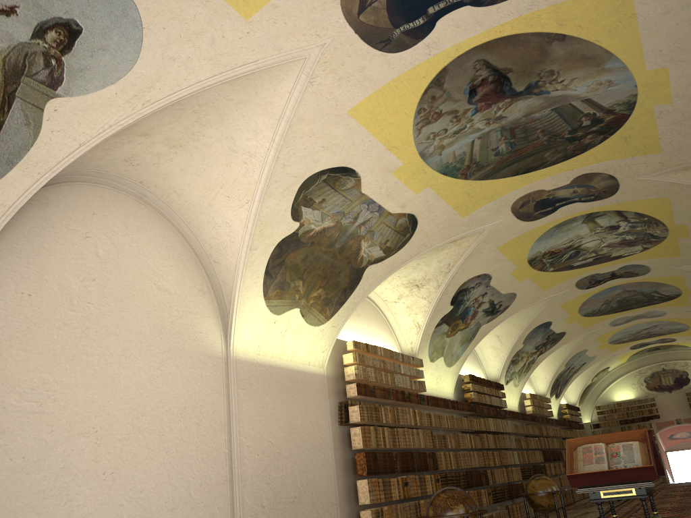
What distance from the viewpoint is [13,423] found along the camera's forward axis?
7.15m

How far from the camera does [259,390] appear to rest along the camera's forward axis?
11.2m

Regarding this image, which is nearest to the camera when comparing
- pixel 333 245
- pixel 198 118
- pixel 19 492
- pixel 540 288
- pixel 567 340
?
pixel 19 492

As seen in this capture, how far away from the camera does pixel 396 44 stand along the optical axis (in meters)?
8.55

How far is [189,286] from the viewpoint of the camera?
10.4 m

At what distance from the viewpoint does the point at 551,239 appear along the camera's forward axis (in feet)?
54.3

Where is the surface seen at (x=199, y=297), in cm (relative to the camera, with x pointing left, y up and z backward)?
(258, -47, -1057)

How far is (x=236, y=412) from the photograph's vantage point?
10.4 m

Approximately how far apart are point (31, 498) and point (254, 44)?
625 cm

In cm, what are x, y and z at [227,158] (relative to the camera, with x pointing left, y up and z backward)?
(190, 181, -959)

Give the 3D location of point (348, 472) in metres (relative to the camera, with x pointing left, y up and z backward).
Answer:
(-0.07, -4.46, -13.24)

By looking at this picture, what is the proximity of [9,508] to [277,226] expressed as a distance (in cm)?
585

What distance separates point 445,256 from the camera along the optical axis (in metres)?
15.5

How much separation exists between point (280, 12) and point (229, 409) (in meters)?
6.50

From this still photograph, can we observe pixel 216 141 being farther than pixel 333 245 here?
No

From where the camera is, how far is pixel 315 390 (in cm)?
1282

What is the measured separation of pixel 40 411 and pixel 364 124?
6.35m

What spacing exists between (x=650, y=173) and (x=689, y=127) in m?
2.18

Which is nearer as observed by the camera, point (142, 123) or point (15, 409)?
point (15, 409)

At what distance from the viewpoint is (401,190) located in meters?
12.0

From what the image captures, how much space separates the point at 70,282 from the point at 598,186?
442 inches

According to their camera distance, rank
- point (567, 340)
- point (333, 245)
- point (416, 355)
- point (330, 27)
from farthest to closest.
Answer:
1. point (567, 340)
2. point (416, 355)
3. point (333, 245)
4. point (330, 27)
